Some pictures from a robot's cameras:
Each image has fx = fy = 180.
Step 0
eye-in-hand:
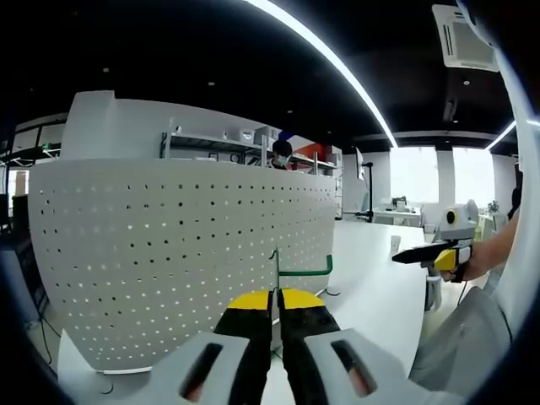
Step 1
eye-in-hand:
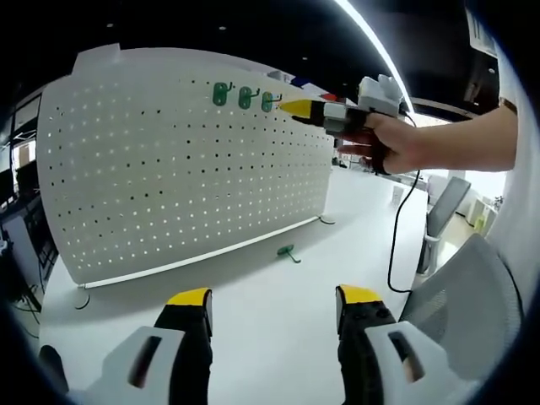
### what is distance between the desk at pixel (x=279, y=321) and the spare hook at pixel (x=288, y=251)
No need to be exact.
18 centimeters

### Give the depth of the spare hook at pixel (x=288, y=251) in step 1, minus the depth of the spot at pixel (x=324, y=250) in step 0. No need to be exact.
-12 centimeters

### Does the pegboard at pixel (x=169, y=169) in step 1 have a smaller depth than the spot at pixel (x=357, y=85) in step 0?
Yep

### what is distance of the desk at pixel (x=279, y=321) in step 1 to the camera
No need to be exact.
22 centimeters

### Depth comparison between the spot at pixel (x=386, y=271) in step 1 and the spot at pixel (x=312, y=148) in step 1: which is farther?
The spot at pixel (x=312, y=148) in step 1

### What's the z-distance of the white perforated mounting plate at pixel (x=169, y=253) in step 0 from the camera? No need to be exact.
22 centimeters

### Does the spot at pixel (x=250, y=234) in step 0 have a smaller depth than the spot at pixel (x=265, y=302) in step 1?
Nope

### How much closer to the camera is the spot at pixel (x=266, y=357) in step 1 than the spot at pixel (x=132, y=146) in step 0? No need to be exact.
170 centimeters

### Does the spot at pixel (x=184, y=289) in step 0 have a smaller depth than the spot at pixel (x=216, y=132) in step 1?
Yep

